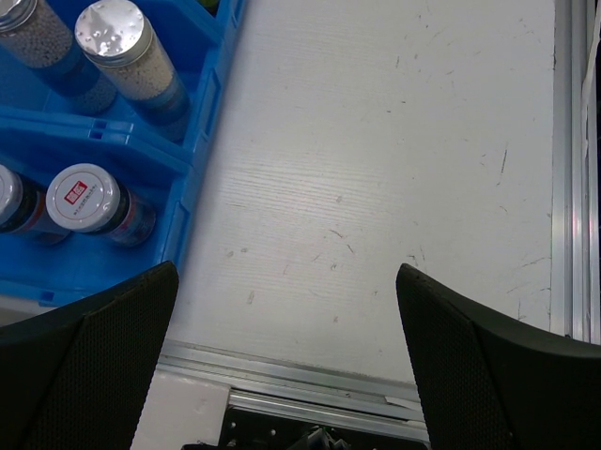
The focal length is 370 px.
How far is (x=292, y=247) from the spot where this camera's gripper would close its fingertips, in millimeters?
250

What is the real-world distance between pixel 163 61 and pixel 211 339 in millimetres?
272

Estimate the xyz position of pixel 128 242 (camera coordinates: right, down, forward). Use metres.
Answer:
(-0.178, 0.012, 0.377)

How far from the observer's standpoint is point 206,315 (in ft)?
1.27

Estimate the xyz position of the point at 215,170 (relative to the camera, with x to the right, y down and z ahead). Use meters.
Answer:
(-0.098, -0.069, 0.422)

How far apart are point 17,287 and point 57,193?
84mm

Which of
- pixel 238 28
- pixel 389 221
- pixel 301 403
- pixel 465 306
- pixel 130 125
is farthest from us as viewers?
pixel 238 28

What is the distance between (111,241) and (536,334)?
14.91 inches

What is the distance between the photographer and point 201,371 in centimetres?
37.7

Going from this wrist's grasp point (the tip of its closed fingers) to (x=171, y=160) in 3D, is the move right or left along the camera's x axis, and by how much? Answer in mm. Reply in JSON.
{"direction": "left", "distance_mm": 114}

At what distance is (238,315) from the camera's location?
1.266 ft

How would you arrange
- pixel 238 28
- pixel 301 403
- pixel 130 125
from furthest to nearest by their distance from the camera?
pixel 238 28 → pixel 301 403 → pixel 130 125

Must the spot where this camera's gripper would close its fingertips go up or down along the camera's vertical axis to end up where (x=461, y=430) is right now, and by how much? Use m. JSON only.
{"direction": "down", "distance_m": 0.032}

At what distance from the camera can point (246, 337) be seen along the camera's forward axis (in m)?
0.38

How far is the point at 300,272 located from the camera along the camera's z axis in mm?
393

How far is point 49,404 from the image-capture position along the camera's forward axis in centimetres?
7.6

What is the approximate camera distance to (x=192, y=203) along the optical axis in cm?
38.7

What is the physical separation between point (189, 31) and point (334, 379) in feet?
1.28

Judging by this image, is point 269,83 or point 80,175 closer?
point 80,175

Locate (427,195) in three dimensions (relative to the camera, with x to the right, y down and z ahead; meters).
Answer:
(0.141, -0.039, 0.406)

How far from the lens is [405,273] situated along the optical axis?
137 mm

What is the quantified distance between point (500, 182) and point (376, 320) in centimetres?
20.8

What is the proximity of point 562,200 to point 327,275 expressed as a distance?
27.5 cm

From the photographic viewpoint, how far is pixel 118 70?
0.991 ft

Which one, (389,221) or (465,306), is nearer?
(465,306)

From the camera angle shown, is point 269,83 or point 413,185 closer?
point 413,185

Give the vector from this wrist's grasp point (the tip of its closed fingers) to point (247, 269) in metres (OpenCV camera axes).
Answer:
(-0.051, 0.025, 0.247)
